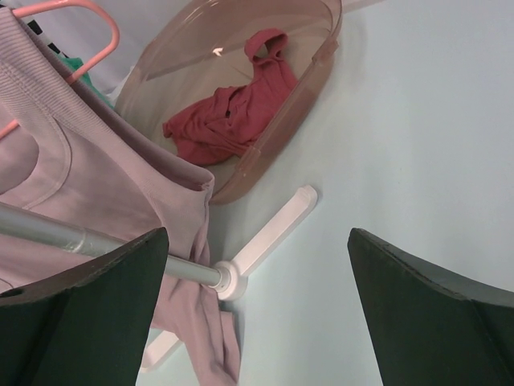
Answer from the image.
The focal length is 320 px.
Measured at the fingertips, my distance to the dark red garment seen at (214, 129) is 43.7 cm.
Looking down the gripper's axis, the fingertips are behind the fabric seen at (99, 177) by 11.6 cm.
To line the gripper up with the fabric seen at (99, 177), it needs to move 15.0 cm left.
